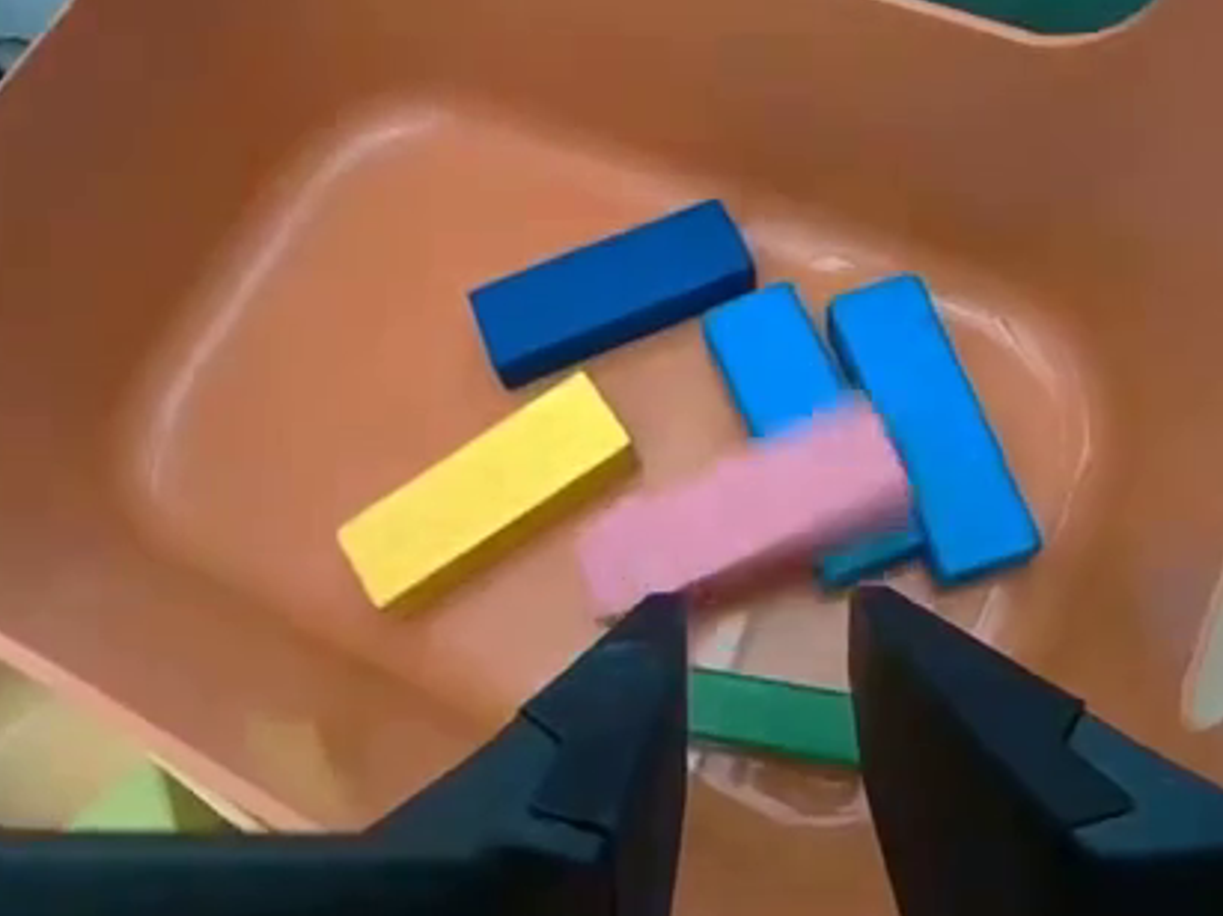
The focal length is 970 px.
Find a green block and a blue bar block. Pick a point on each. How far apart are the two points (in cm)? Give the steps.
Green block: pixel (784, 721), depth ≈ 20.7 cm
Blue bar block: pixel (647, 278), depth ≈ 24.7 cm
Difference across the image ≈ 10.8 cm
Depth difference = 24.7 - 20.7 = 4.0 cm
Straight-line distance = sqrt(difference across the image^2 + depth difference^2) = sqrt(10.8^2 + 4.0^2) = 11.5 cm
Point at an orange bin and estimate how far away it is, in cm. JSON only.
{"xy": [105, 352], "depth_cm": 24.7}
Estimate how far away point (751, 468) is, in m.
0.219
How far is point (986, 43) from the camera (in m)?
0.203
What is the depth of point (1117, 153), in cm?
20.6
